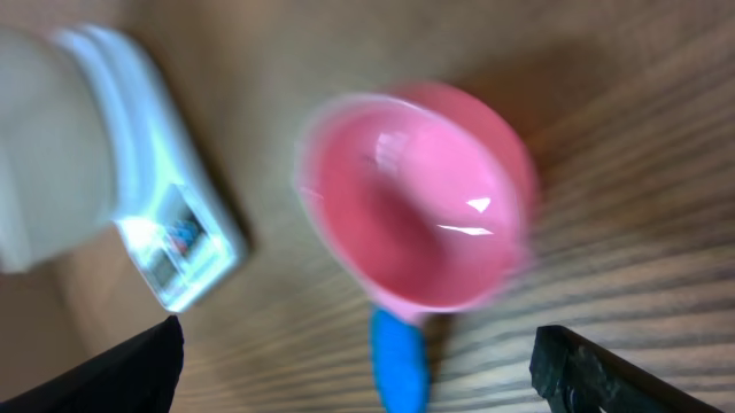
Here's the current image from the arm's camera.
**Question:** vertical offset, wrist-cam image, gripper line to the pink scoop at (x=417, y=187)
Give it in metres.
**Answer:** 0.021 up

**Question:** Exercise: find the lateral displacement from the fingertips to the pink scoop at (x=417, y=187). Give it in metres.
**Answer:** 0.019 right

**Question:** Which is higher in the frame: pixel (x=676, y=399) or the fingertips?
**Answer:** the fingertips

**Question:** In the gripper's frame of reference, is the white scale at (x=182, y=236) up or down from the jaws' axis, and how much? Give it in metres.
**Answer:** 0.058 down

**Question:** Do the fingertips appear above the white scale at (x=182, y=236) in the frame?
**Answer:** no

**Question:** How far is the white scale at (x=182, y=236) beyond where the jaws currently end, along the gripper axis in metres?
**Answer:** 0.157

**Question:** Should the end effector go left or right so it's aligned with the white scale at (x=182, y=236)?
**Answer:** left

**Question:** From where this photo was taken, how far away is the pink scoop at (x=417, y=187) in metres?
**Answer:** 0.135

